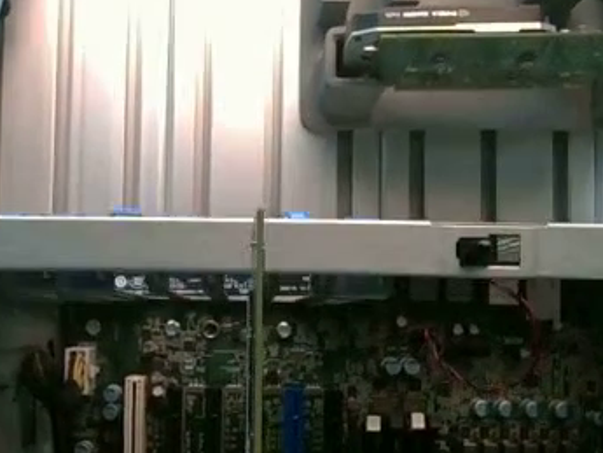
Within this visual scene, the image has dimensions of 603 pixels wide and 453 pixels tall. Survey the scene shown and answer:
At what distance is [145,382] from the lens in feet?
1.13

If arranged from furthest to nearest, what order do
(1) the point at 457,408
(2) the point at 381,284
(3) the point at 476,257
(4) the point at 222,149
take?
1. (4) the point at 222,149
2. (1) the point at 457,408
3. (2) the point at 381,284
4. (3) the point at 476,257

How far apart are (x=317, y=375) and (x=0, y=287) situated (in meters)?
0.17

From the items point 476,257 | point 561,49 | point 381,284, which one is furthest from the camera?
point 561,49

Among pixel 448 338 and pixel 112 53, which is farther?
pixel 112 53

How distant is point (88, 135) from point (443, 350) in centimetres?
22.6

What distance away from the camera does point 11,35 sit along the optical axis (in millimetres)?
388

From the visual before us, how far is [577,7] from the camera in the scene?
16.09 inches

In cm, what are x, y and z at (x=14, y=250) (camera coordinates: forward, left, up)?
(20.6, 8.9, -0.7)

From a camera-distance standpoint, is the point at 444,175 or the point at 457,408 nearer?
the point at 457,408

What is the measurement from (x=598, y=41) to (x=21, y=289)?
269mm

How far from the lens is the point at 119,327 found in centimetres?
35.1

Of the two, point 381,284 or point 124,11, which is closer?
point 381,284

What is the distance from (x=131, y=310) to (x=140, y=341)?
0.056ft

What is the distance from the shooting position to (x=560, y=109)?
0.40 m

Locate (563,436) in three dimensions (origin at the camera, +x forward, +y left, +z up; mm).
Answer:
(362, -135, -109)

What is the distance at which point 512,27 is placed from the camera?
32.3cm

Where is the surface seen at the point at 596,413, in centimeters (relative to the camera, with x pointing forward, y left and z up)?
(36.2, -15.1, -9.7)

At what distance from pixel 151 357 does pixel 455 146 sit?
20.4cm

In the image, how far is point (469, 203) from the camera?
15.66 inches

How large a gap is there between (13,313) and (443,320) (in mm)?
212

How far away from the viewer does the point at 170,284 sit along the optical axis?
0.26 metres

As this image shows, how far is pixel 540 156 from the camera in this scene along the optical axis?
405 millimetres
